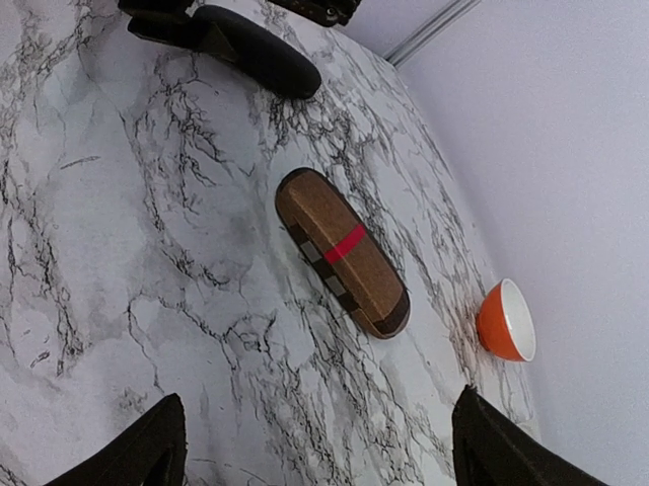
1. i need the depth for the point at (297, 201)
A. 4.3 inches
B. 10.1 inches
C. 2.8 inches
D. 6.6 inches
B.
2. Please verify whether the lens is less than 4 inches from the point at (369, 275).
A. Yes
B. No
B.
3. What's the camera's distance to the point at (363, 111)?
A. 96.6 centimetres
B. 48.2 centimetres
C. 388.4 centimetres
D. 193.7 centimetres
B.
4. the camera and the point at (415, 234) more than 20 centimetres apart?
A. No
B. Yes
B.
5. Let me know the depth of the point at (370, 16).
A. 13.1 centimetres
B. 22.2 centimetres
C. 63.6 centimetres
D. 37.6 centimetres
C.
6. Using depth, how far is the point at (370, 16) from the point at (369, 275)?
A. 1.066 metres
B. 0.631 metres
B.
